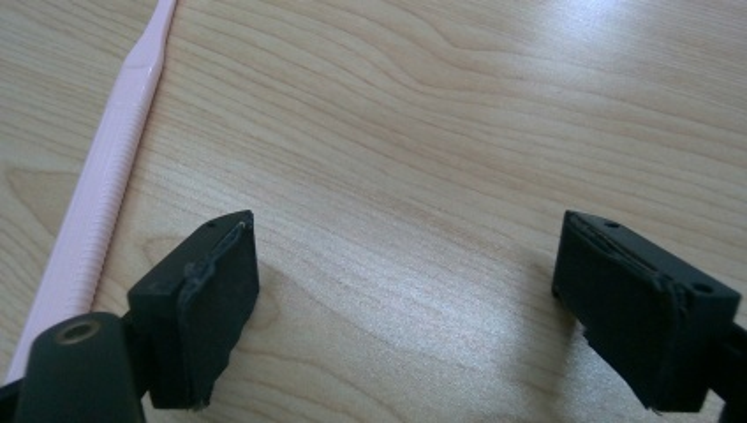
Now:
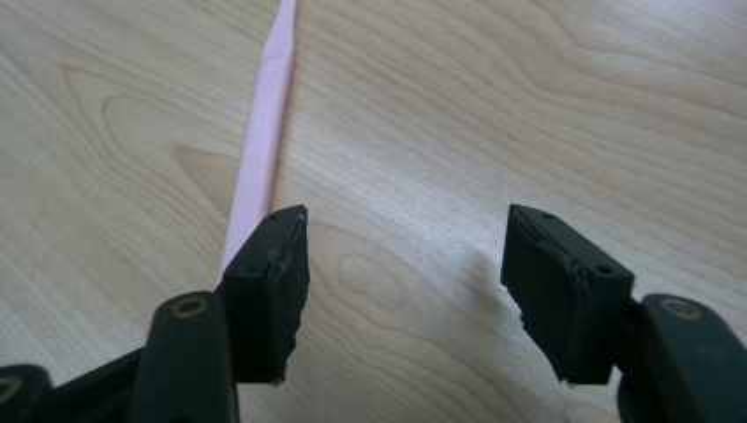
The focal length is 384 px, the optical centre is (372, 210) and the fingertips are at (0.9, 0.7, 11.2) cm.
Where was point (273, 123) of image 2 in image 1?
[129, 132]
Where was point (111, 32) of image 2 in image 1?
out of view
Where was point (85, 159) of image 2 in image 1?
out of view
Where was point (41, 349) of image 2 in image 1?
out of view
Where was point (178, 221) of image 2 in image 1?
out of view
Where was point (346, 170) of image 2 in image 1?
[211, 177]
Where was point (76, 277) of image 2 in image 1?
out of view
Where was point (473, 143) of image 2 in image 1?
[353, 139]
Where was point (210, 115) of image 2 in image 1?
[57, 133]
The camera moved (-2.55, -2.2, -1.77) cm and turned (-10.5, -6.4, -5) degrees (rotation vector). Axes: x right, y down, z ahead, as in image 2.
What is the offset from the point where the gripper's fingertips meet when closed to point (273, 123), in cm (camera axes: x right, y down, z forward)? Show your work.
Match in image 1: (129, 132)
Lens distortion: small
Without the rotation = (129, 132) rotated by (10.5, 6.4, 5) degrees = (184, 43)
Disparity in x = 184 - 273 = -89 px
Pixels from centre = 184 - 372 = -188 px
Depth = (focal length * move right - pixels from centre * move ahead) / disparity = (384 * (-2.55) - (-188) * (-1.77)) / (-89) = (-979.2 - 332.76) / (-89) = -1311.96 / (-89) = 14.7 cm
Right of the camera = (x - centre x) * depth / focal length = (273 - 372) * 14.7 / 384 = -3.8 cm
Down from the camera = (y - centre y) * depth / focal length = (123 - 210) * 14.7 / 384 = -3.3 cm
Offset = (right, down, depth) - fingertips = (-3.8, -3.3, 14.7) - (0.9, 0.7, 11.2) = (-4.7, -4.0, 3.5) cm
Is that point where the fingertips would close? no
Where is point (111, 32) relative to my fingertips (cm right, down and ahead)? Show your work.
Match in image 1: out of view, so can't triangulate
Estimated depth ≈ 17.0 cm
Right of the camera ≈ -11.7 cm
Down from the camera ≈ -8.0 cm
Offset = (right, down, depth) - fingertips = (-11.7, -8.0, 17.0) - (0.9, 0.7, 11.2) = (-12.6, -8.7, 5.8) cm
Is that point where the fingertips would close? no
